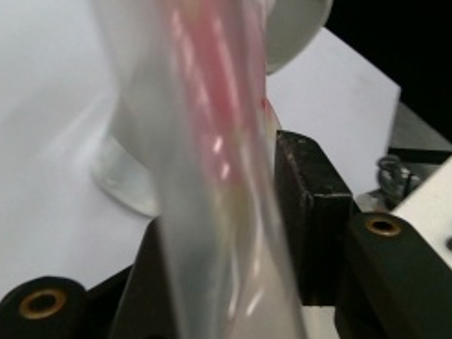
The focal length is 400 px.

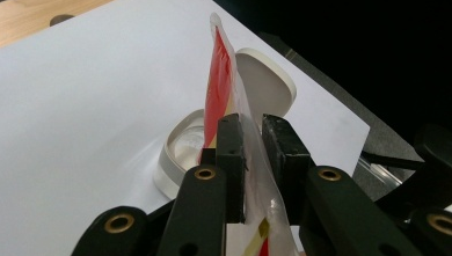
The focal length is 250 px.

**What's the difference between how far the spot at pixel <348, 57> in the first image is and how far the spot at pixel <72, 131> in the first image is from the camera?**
20.7 centimeters

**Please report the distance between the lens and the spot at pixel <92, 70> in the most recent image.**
35.5 centimeters

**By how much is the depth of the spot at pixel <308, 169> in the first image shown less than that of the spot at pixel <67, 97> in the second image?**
23.7 centimeters

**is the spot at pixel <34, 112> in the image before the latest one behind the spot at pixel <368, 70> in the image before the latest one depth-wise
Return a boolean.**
false

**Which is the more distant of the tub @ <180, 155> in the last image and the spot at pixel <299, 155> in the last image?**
the tub @ <180, 155> in the last image

